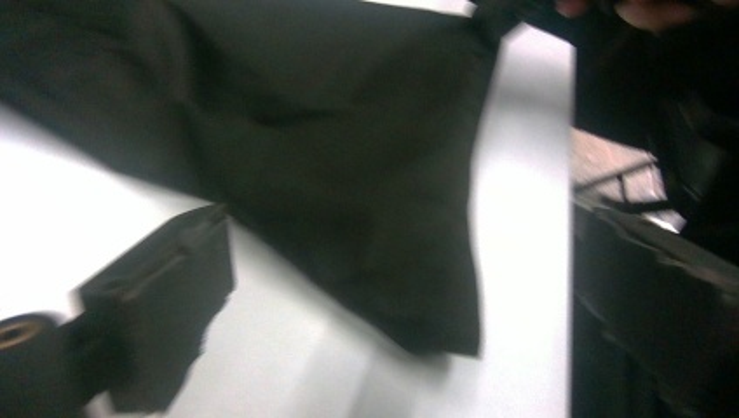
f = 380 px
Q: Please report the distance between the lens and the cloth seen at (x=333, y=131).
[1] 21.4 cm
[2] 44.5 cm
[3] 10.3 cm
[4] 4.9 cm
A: 1
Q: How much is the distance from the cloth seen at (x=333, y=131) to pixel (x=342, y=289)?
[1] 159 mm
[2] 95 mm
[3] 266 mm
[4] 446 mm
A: 2
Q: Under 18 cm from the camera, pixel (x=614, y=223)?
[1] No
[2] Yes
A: 2
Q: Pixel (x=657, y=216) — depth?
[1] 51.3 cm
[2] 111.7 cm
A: 2
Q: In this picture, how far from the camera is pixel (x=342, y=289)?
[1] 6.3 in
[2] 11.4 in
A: 1
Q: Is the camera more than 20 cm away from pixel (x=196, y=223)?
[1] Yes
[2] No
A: 2
